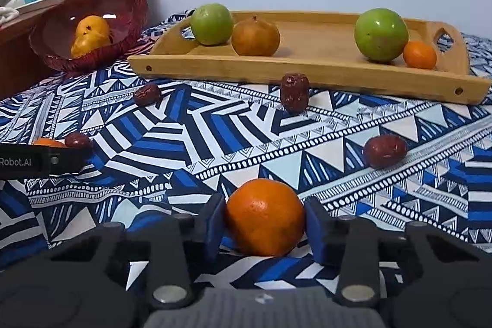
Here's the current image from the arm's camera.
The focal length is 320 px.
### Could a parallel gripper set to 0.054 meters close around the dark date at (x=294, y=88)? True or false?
true

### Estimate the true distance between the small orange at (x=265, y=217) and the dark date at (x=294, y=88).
about 0.151 meters

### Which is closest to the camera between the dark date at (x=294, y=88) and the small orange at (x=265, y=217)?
the small orange

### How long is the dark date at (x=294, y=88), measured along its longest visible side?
about 0.032 meters

